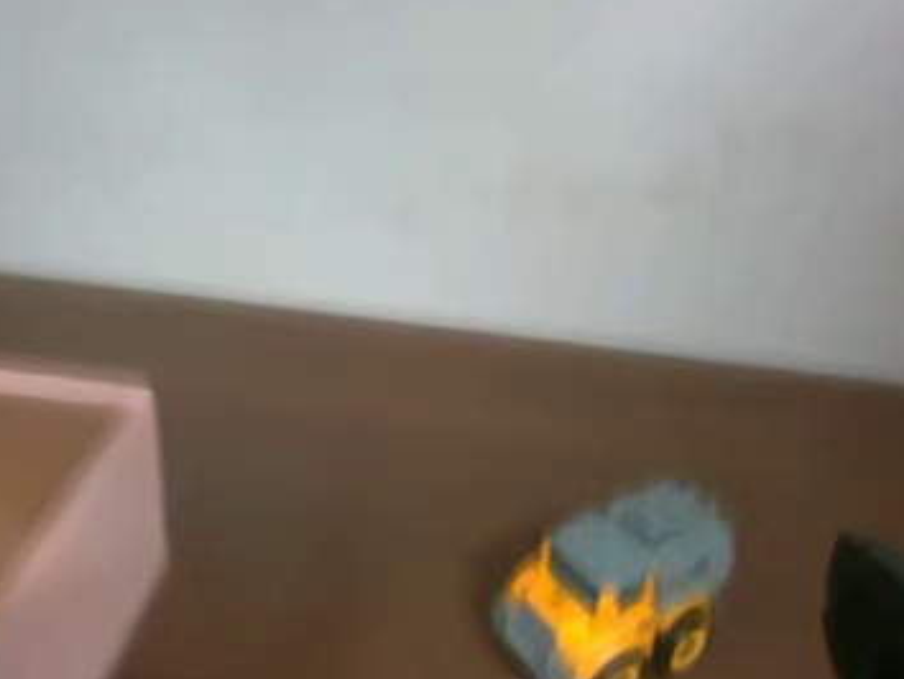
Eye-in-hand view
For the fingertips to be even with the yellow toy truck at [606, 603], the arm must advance 178 millimetres.
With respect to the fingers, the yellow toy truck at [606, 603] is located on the right.
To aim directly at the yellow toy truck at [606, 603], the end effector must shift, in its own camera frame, down.
